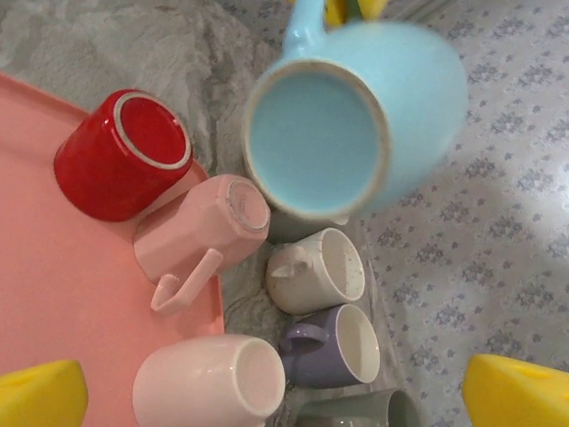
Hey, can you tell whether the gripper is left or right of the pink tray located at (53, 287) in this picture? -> right
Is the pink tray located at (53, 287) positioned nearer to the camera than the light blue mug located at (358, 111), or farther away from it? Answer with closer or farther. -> farther
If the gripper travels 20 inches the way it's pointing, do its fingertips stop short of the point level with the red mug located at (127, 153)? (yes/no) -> no
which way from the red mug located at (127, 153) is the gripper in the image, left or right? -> right
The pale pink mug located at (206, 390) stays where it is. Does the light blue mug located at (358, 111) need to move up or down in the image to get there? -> down
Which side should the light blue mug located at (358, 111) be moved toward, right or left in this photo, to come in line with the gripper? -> left
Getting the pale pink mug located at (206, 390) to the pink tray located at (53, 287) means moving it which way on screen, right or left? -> left
